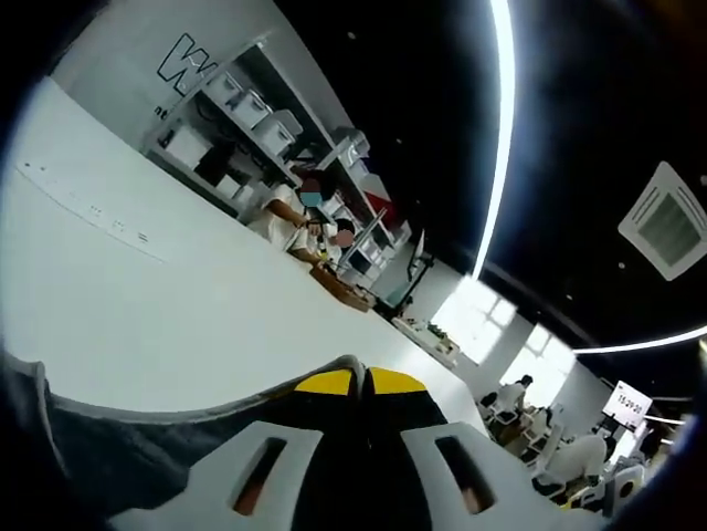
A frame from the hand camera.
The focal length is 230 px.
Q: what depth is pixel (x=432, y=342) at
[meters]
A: I'd estimate 2.986 m.
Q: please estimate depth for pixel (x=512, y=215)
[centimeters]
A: Around 267.6 cm.
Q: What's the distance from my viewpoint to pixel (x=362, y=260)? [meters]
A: Looks like 4.201 m.
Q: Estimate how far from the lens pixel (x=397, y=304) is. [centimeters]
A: 192.3 cm from the camera.
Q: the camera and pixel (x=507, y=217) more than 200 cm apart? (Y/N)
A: Y
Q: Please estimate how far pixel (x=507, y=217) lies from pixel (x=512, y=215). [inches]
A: About 4.1 in apart.
